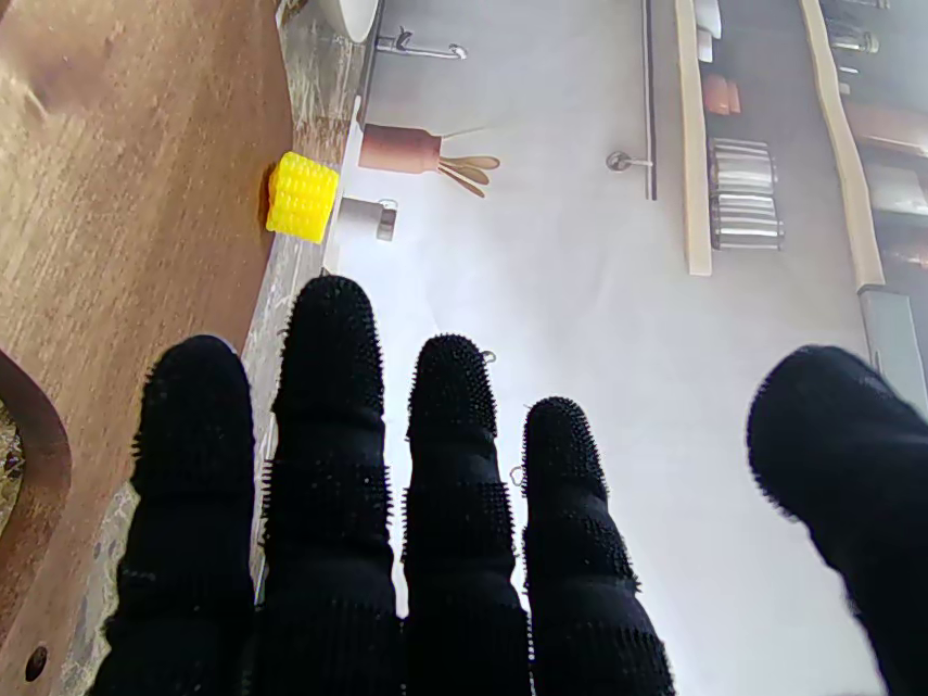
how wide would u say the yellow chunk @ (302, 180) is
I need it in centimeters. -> Best guess: 3.7 centimeters.
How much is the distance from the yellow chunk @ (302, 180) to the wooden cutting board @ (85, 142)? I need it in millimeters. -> Somewhere around 178 millimeters.
